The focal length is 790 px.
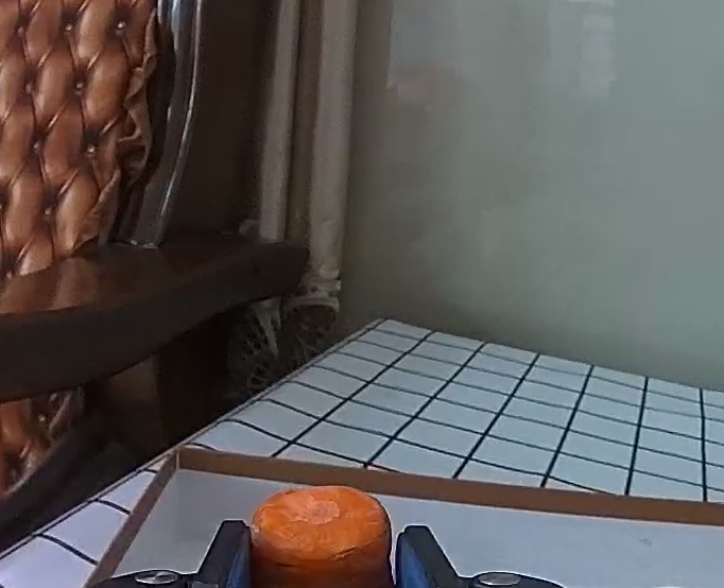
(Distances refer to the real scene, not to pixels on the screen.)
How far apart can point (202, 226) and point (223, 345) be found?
102 mm

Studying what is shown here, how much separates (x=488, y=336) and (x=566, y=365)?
3.78 inches

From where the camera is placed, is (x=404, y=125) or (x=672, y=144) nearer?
(x=672, y=144)

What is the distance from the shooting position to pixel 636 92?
2.090 ft

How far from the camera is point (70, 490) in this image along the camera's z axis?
535 mm

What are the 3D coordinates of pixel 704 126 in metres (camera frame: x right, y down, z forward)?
(0.289, -0.145, 0.619)

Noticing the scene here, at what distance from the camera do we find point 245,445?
44.1 cm

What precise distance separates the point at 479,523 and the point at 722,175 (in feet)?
1.45

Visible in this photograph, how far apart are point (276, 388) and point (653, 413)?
0.28m

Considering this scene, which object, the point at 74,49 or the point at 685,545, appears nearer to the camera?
the point at 685,545

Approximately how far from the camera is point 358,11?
71.6 centimetres

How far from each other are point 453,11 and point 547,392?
34.8 centimetres

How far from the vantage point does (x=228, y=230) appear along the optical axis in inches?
26.27

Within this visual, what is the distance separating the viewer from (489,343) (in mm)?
723

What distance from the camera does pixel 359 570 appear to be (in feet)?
0.43

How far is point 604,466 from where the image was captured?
46.2 centimetres

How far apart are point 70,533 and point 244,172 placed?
428 millimetres

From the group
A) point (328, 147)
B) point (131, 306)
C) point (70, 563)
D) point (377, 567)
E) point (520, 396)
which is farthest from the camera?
point (328, 147)

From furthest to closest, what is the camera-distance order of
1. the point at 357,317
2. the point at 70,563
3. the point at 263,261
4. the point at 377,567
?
the point at 357,317 → the point at 263,261 → the point at 70,563 → the point at 377,567

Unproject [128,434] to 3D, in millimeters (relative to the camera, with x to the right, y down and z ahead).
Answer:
(-177, 106, 579)

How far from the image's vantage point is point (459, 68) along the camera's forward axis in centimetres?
69.2

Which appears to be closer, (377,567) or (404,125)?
(377,567)

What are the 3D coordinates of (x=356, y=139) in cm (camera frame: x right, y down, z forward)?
(-0.5, -14.6, 74.2)
